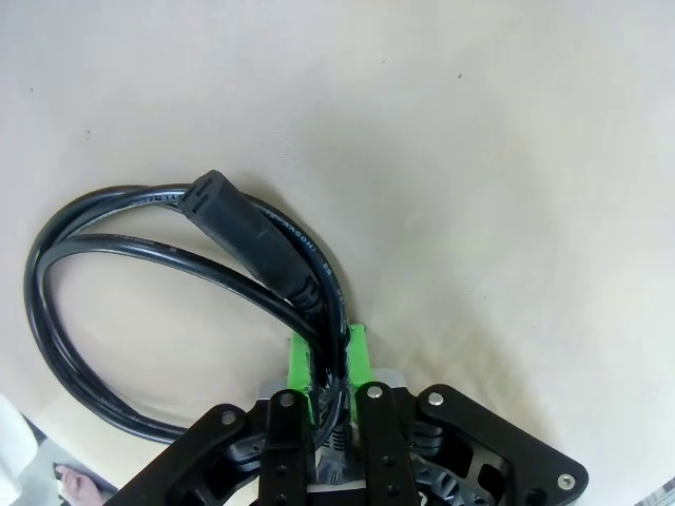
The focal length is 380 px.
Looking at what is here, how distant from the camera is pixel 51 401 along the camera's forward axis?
0.186 m

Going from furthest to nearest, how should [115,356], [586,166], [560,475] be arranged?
[115,356] > [586,166] > [560,475]

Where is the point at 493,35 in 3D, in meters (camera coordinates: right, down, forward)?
(0.051, -0.074, 0.104)

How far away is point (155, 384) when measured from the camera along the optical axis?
173 millimetres

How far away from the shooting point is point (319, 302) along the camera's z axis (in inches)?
5.29

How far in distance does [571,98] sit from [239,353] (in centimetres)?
17.0

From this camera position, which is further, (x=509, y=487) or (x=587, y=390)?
(x=587, y=390)

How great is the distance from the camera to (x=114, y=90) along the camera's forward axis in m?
0.110

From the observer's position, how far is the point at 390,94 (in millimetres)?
114

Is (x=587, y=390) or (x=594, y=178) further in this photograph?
(x=587, y=390)

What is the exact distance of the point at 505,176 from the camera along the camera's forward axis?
126 mm

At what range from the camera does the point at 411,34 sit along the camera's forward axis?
0.345ft

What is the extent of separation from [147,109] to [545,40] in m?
0.140

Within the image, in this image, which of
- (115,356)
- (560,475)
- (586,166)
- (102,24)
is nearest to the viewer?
(560,475)

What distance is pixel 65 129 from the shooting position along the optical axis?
0.376 feet

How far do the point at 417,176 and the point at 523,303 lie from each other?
75 mm

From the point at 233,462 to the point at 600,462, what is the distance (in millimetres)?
296

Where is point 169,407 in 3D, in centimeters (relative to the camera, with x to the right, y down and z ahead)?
(-9.1, 8.0, 18.1)

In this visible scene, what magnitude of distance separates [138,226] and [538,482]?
0.503ft

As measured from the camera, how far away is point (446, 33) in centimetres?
10.4

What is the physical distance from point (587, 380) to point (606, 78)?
15.8cm

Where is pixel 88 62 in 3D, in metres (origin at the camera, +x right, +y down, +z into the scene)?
(-0.091, -0.071, 0.104)
